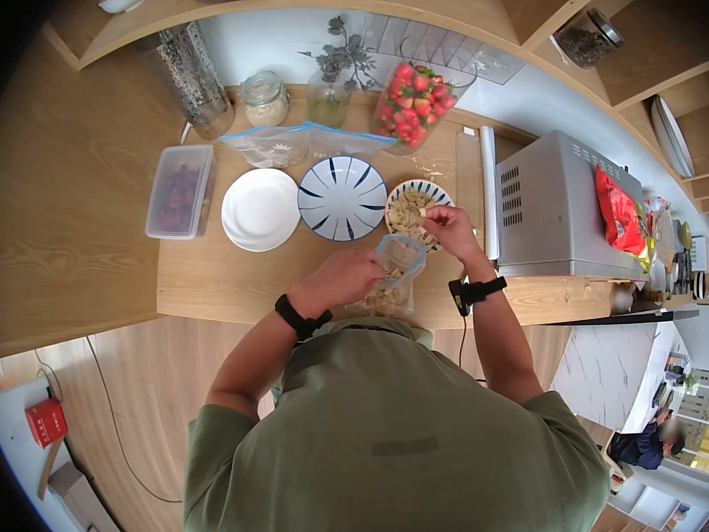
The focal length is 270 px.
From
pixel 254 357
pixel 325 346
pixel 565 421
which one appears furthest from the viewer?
pixel 325 346

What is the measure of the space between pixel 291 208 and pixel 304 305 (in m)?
0.273

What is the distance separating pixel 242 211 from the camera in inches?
22.72

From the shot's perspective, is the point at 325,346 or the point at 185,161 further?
the point at 185,161

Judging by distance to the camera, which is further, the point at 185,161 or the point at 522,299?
the point at 522,299

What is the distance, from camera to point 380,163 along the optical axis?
646 mm

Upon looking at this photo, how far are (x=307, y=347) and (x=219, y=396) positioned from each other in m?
0.171

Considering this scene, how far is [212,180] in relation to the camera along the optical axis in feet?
1.913

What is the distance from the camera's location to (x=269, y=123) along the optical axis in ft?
1.840

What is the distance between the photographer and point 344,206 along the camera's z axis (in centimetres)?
62.2

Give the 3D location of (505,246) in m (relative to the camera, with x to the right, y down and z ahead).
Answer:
(0.378, -0.050, 0.615)

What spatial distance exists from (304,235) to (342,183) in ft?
0.504

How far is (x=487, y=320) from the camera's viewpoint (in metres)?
0.419

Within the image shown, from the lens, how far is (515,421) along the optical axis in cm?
21.0

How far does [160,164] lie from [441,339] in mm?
1591

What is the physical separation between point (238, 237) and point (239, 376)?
328 mm

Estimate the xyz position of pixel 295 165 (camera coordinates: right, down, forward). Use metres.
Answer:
(-0.143, -0.236, 0.610)

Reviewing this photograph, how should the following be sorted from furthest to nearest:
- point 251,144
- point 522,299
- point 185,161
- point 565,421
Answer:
point 522,299 → point 185,161 → point 251,144 → point 565,421

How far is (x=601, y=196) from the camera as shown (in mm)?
379

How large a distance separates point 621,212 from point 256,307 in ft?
2.744

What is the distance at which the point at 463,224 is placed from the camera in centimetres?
45.5

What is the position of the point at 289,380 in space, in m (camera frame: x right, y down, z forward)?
(-0.106, 0.179, 0.397)

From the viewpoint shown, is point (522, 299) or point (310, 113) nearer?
point (310, 113)
